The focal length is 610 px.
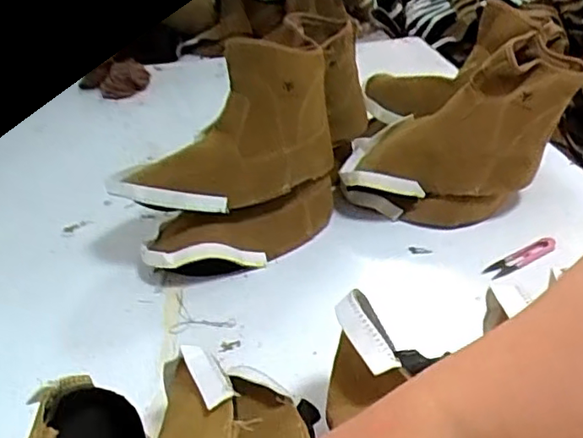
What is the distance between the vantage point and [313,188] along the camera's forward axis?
78.0 centimetres

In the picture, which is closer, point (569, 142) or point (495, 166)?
point (495, 166)

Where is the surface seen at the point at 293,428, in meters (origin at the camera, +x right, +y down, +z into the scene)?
(0.001, 0.135, 0.392)

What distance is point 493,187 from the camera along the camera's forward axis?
2.449 feet

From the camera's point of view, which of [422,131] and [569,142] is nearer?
[422,131]

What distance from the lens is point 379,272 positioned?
0.735 meters

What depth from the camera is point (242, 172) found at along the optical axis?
0.740 metres

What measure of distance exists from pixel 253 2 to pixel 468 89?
3.815ft

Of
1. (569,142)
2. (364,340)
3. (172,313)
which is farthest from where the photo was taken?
(569,142)

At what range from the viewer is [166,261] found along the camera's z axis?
2.248 feet

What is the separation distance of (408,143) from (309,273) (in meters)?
0.216

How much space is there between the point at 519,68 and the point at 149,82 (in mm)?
997

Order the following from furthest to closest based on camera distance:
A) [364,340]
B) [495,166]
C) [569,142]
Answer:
[569,142]
[495,166]
[364,340]

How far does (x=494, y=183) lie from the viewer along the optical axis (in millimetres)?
745

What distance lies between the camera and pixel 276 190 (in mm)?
767

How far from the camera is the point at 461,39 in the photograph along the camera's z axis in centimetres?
174.0

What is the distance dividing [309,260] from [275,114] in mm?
180

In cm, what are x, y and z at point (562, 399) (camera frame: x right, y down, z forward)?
(8.4, 5.6, 18.9)

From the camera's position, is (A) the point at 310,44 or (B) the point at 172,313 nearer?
(B) the point at 172,313

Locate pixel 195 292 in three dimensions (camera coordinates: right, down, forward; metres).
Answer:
(-0.108, 0.083, 0.689)

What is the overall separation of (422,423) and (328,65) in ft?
2.153

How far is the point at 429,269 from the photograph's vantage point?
71.1cm

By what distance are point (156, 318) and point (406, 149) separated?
0.378 metres
